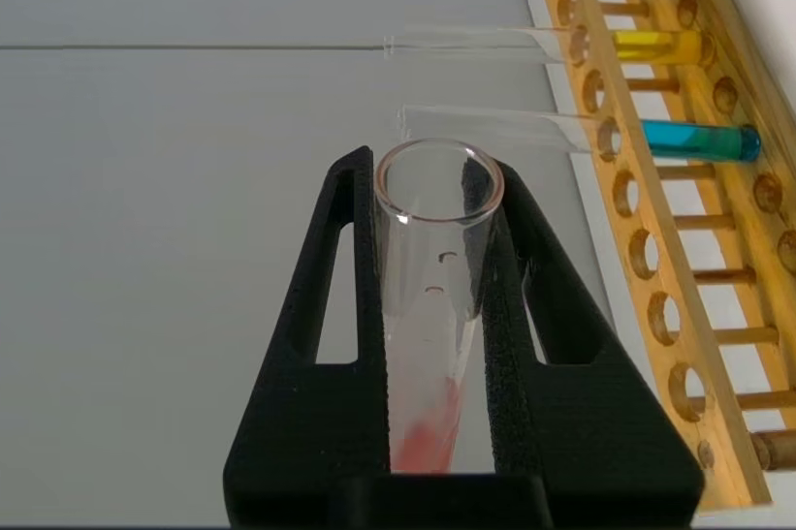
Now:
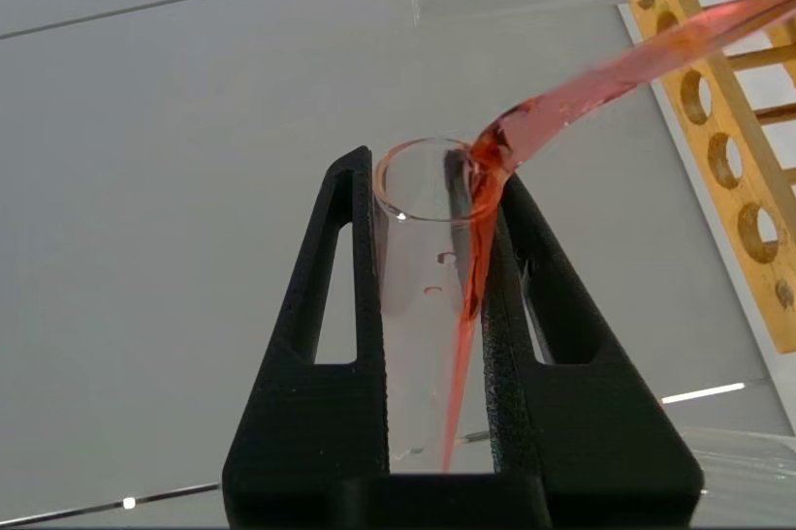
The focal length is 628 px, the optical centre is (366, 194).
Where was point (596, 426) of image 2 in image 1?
on the gripper
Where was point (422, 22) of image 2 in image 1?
[384, 119]
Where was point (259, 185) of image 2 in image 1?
[197, 251]
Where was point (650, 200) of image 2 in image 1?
hidden
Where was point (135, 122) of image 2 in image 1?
[79, 163]
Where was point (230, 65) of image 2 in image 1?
[189, 124]
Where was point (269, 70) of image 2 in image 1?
[227, 136]
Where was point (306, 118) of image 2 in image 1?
[257, 191]
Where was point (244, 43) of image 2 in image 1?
[208, 105]
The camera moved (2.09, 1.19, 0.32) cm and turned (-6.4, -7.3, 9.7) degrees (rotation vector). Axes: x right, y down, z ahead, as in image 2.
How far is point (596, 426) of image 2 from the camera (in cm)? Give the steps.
In image 1: it moves with the camera, so can't triangulate
Estimated depth ≈ 7.2 cm
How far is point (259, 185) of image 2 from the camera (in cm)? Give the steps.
In image 1: (197, 251)
Lens distortion: small
With the camera's turn undone = (197, 251) rotated by (6.4, 7.3, -9.7) degrees = (287, 201)
Disparity in x = 287 − 259 = 28 px
Pixels from centre = 287 − 366 = -79 px
Depth = (focal length × move right − pixels from centre × move ahead) ÷ disparity = (628 × 2.09 − (-79) × 0.32) ÷ 28 = (1312.52 − (-25.28)) ÷ 28 = 1337.8 ÷ 28 = 47.8 cm
